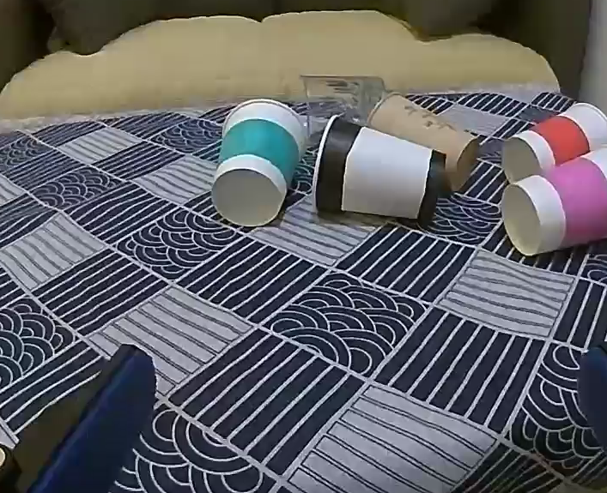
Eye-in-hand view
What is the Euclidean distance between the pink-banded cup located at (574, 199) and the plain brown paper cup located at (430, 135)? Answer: Approximately 5.4 in
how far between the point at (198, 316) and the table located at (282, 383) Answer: Approximately 3.0 in
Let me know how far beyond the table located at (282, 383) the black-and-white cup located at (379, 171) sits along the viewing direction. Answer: Approximately 4.2 in
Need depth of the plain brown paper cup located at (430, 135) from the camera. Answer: Approximately 16.6 in
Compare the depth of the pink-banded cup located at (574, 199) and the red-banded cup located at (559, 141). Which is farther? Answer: The red-banded cup
